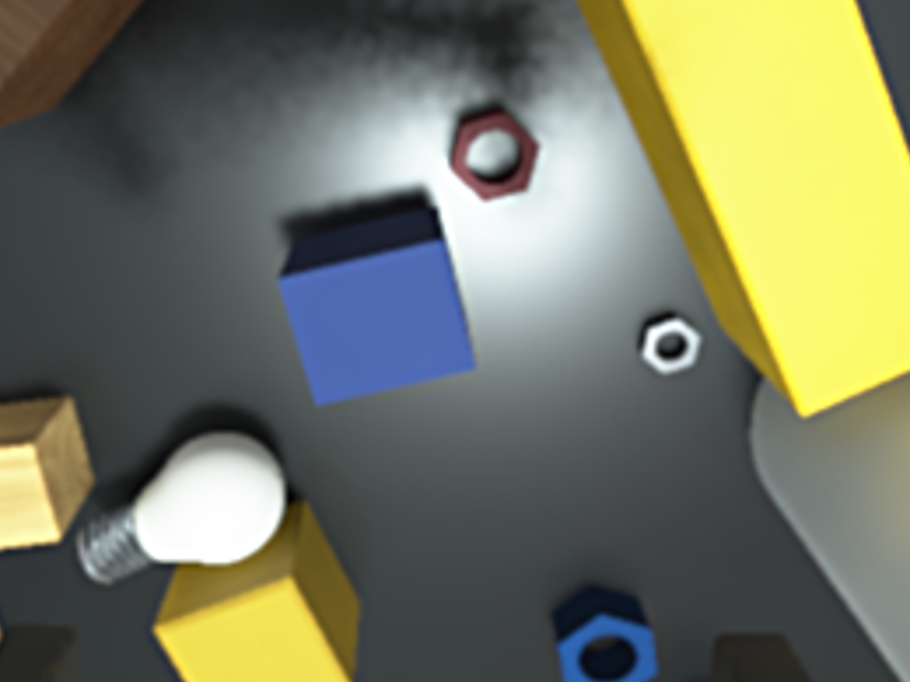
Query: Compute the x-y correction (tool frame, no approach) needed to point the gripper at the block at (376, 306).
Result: Left: 0.6 centimeters, then up: 1.0 centimeters.
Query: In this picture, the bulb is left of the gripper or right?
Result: Left.
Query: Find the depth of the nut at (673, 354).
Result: 23.5 centimeters.
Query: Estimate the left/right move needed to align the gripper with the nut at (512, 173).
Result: Right: 2.6 centimeters.
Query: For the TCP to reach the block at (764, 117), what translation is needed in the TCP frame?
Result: Right: 6.7 centimeters, then up: 5.4 centimeters, then forward: 7.8 centimeters.
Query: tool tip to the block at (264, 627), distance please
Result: 12.5 centimeters.
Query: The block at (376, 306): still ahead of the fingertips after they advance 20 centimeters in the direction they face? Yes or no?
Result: No.
